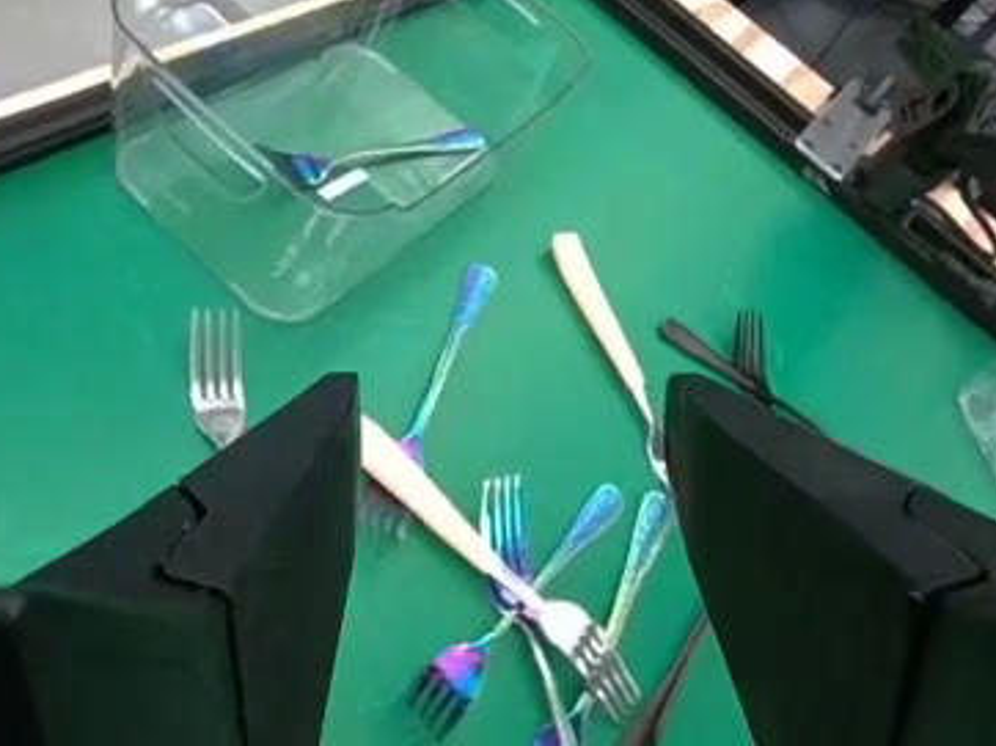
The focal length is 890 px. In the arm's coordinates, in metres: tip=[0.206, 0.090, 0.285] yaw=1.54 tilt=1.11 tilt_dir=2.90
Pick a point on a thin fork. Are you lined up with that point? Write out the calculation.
Thin fork: pixel (218, 392)
Where the gripper would land, going straight down: below the picture
Gap right in the picture ≈ 0.000 m
Gap up in the picture ≈ 0.173 m
Picture right, in the arm's axes = (cos(yaw), sin(yaw)) = (cos(1.54), sin(1.54)) = (0.031, 1.000)
Picture up, in the arm's axes = (-sin(yaw), cos(yaw)) = (-1.000, 0.031)
Move = gap right · picture right + gap up · picture up = 0.000 · (0.031, 1.000) + 0.173 · (-1.000, 0.031) = (-0.173, 0.005) m
Target = tip + move = (0.206, 0.090) + (-0.173, 0.005) = (0.033, 0.095) m
Length of the move = √((-0.173)² + 0.005²) = 0.173 m
Lined up (within 0.02 m)? 0.173 ≥ 0.02, so no
